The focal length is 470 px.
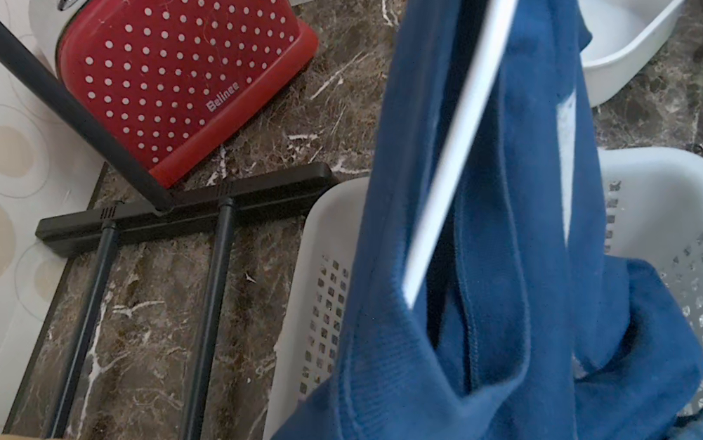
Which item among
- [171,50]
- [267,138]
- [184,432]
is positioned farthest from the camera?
[267,138]

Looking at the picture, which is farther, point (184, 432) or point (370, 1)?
point (370, 1)

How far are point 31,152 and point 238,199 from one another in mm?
316

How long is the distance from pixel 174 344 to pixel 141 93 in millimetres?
248

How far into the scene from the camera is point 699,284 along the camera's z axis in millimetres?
275

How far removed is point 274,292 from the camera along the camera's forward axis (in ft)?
1.528

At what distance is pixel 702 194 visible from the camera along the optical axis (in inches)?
10.97

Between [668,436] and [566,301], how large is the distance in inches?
4.16

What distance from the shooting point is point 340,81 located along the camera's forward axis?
59.0 centimetres

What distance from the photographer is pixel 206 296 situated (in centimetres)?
44.6

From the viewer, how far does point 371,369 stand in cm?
8.5

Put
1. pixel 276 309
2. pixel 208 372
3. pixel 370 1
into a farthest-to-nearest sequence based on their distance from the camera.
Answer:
pixel 370 1 → pixel 276 309 → pixel 208 372

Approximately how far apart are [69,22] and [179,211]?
0.192m

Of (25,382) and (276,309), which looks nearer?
(276,309)

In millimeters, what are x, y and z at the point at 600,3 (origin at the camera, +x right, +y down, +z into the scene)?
(255, -204, 515)

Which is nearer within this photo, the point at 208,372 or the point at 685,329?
the point at 685,329

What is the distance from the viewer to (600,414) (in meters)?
0.220

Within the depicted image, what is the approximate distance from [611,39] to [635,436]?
394 mm

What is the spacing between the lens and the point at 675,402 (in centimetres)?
22.7

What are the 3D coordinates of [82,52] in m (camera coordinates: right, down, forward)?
(-0.256, -0.146, 0.460)

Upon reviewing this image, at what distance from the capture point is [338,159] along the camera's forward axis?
527 mm

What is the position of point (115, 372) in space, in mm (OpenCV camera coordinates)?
(-250, 152, 479)

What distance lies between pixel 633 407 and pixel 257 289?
13.52 inches
